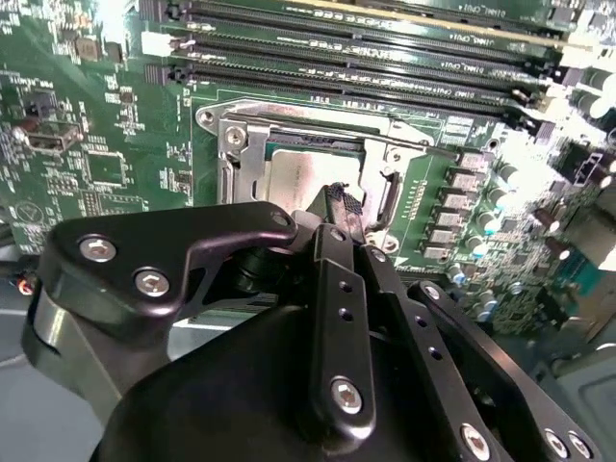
Could you estimate how far the spot at pixel x=421, y=256 is from the camera in cm? Format: JSON
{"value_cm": 20.5}
Estimate the true distance between the spot at pixel x=16, y=269 and the spot at pixel x=563, y=352. Answer in cm. Format: JSON
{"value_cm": 29.6}
Figure out whether the spot at pixel x=131, y=358 or the spot at pixel x=54, y=384 is nearer the camera. Format: JSON
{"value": "spot at pixel x=131, y=358"}
what is distance of the spot at pixel x=249, y=71 to the camera
Answer in cm. Format: JSON
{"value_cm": 14.6}
How far off is the spot at pixel x=503, y=411 from whoever took this picture in cm? Format: JSON
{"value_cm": 9.0}
What's the depth to the spot at pixel x=16, y=269 in cm? Format: JSON
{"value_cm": 18.6}
the depth at the spot at pixel x=563, y=352 in cm? Format: JSON
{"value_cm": 21.6}
